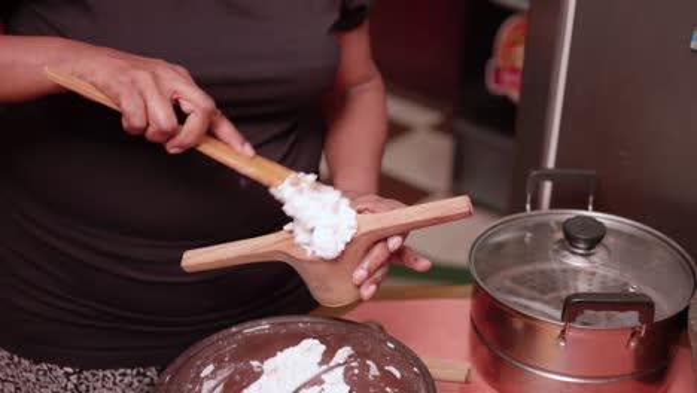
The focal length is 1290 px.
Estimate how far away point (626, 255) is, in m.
1.287
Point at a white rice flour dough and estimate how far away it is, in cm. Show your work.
Location: (316, 215)
Edges: (288, 177), (343, 249)
Size in the image = sqrt((343 - 288)^2 + (249 - 177)^2) = 91 px
Physical size: about 7.9 cm
Distance from the camera = focal length * physical size / size in the image = 1290 * 7.9 / 91 = 112.0 cm
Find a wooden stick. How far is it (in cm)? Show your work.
Location: (206, 146)
Edges: (45, 72), (283, 179)
Size in the image = sqrt((283 - 45)^2 + (179 - 72)^2) = 261 px
Physical size: about 23.2 cm
Distance from the camera = focal length * physical size / size in the image = 1290 * 23.2 / 261 = 114.7 cm
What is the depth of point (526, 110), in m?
1.472
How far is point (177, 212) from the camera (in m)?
1.277
